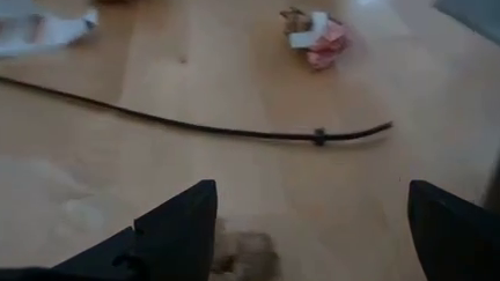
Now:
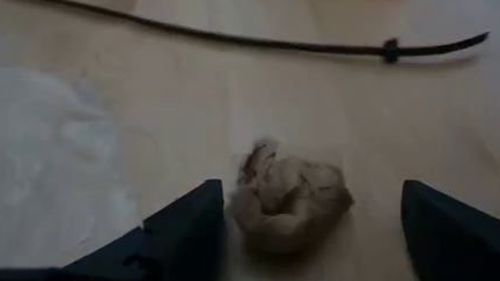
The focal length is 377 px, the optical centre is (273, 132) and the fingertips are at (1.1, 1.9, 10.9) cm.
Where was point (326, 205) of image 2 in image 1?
[258, 265]
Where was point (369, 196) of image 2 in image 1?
[295, 256]
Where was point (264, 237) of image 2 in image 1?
out of view
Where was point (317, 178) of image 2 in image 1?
[250, 246]
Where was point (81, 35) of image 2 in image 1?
[75, 123]
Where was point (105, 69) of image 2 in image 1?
[95, 155]
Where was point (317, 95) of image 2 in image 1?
[261, 174]
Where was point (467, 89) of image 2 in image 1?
[375, 167]
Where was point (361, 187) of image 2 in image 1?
[289, 250]
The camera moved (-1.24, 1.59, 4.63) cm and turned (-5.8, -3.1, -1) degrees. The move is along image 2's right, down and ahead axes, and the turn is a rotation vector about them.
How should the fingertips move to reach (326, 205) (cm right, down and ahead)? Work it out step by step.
Same point in image 1: (258, 265)
Lens distortion: small
Without the rotation = (258, 265) rotated by (5.8, 3.1, 1) degrees = (277, 223)
Disparity in x = 277 - 326 = -49 px
Pixels from centre = 277 - 273 = 4 px
Depth = (focal length × move right - pixels from centre × move ahead) / disparity = (377 × (-1.24) - 4 × 4.63) / (-49) = (-467.48 - 18.52) / (-49) = -486 / (-49) = 9.9 cm
Right of the camera = (x - centre x) × depth / focal length = (326 - 273) × 9.9 / 377 = 1.4 cm
Down from the camera = (y - centre y) × depth / focal length = (205 - 132) × 9.9 / 377 = 1.9 cm
From the fingertips = (right, down, depth) - fingertips = (1.4, 1.9, 9.9) - (1.1, 1.9, 10.9) = (0.3, 0.0, -1.0) cm
Would closing now pinch that exact spot? yes
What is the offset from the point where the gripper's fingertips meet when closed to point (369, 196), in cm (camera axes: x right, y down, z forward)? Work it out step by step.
Same point in image 1: (295, 256)
Lens distortion: small
Without the rotation = (295, 256) rotated by (5.8, 3.1, 1) degrees = (313, 216)
Disparity in x = 313 - 369 = -56 px
Pixels from centre = 313 - 273 = 40 px
Depth = (focal length × move right - pixels from centre × move ahead) / disparity = (377 × (-1.24) - 40 × 4.63) / (-56) = (-467.48 - 185.2) / (-56) = -652.68 / (-56) = 11.7 cm
Right of the camera = (x - centre x) × depth / focal length = (369 - 273) × 11.7 / 377 = 3.0 cm
Down from the camera = (y - centre y) × depth / focal length = (196 - 132) × 11.7 / 377 = 2.0 cm
From the fingertips = (right, down, depth) - fingertips = (3.0, 2.0, 11.7) - (1.1, 1.9, 10.9) = (1.9, 0.1, 0.8) cm
Would closing now pinch that exact spot? maybe
